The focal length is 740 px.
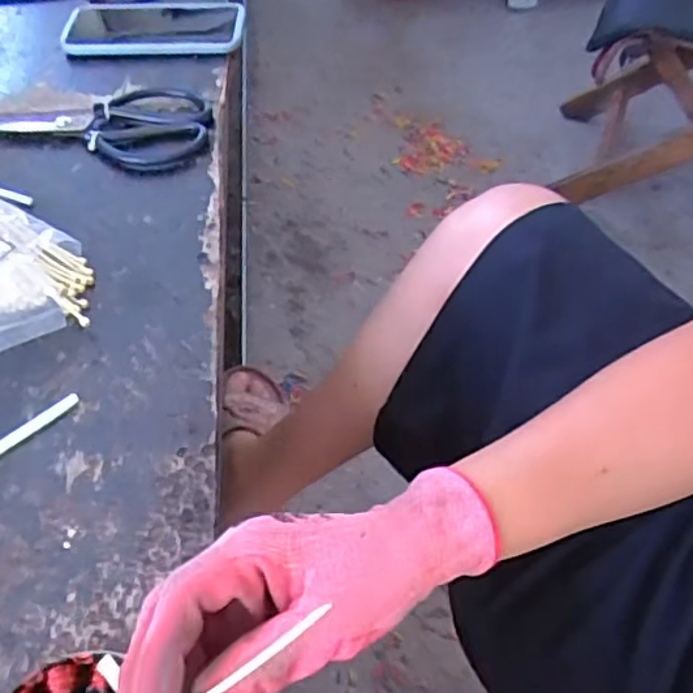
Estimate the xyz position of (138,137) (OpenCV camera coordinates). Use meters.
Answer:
(-0.169, -0.170, 0.573)

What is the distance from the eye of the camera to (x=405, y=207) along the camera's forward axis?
1301 mm

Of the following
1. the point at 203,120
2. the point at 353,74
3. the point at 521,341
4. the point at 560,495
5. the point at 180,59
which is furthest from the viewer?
the point at 353,74

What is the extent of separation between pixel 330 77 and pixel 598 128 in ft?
1.774

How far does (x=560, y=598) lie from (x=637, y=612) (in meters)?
0.064

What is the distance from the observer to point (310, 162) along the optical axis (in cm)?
138.0

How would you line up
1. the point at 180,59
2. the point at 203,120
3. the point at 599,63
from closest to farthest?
the point at 203,120 < the point at 180,59 < the point at 599,63

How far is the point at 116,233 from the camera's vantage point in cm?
51.3

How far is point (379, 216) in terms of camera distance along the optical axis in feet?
4.248

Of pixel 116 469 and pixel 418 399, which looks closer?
pixel 116 469

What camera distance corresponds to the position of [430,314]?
23.23 inches

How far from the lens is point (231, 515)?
72.2cm

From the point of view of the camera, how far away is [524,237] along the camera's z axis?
1.782 ft

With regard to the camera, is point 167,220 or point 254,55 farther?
point 254,55

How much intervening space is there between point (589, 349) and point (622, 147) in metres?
0.970

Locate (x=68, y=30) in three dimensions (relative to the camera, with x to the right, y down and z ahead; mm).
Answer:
(-264, -300, 657)

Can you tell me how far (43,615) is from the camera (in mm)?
355

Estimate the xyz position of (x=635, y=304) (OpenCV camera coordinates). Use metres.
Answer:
(0.195, -0.030, 0.523)

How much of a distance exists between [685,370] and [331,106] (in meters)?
1.215

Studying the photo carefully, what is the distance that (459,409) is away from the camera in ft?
1.861

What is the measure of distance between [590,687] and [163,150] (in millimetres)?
473

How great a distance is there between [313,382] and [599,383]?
0.731 metres

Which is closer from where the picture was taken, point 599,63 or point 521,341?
point 521,341
